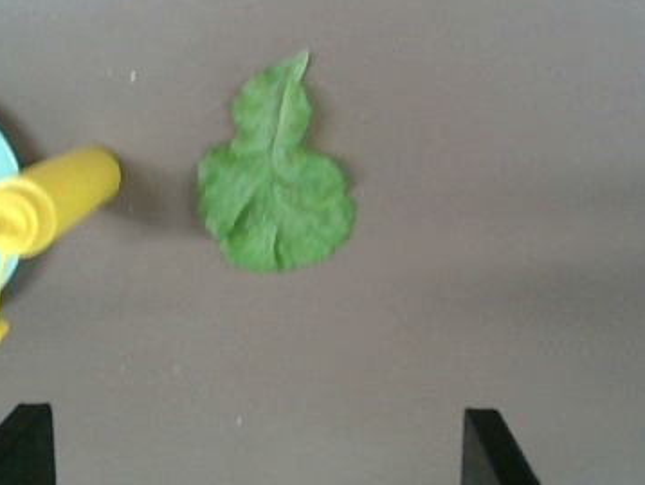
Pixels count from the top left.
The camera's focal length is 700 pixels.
Q: If you listed the objects in the order a Hebrew reader scans a line, which comes last, the leaf or the yellow squeeze bottle at pixel <36, 204>?
A: the yellow squeeze bottle
Q: Would the claim 'the leaf sits to the left of the yellow squeeze bottle at pixel <36, 204> from the camera's view' be accurate?
A: no
